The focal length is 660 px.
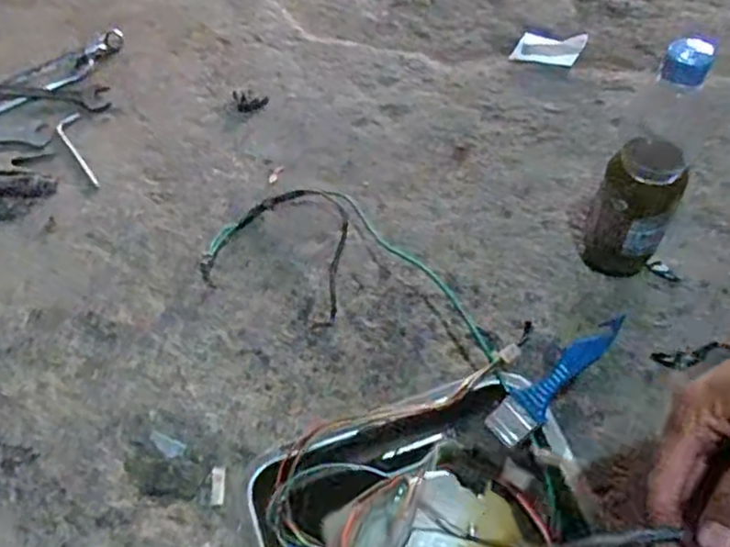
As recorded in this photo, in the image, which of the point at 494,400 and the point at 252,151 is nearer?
the point at 494,400

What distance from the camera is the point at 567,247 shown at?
2.212 feet

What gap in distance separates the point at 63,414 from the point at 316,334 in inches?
9.59

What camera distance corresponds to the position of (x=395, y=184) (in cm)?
73.6

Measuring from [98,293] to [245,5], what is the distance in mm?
462

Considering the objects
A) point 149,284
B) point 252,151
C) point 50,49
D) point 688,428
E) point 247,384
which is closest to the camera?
point 688,428

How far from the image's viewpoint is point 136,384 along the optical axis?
61.8cm

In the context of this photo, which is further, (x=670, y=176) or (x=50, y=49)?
(x=50, y=49)

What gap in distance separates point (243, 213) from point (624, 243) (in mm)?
391

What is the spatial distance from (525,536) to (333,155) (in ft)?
1.46

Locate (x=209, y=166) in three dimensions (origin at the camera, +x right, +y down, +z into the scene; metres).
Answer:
(-0.179, -0.123, 0.754)

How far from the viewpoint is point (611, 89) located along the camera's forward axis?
79.1 centimetres

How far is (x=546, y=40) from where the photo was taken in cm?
83.1

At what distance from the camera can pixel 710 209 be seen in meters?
0.69

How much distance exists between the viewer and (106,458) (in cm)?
58.6

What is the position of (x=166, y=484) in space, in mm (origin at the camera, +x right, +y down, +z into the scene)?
(-174, 185, 575)

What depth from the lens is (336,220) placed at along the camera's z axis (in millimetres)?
708

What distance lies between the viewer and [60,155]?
0.76m

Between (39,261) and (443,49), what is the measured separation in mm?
551

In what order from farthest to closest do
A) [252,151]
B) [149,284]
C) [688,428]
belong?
[252,151] > [149,284] > [688,428]

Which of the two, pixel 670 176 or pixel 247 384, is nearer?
pixel 670 176

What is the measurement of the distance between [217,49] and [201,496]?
1.862 feet

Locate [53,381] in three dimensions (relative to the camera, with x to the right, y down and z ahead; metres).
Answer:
(-0.295, 0.102, 0.621)
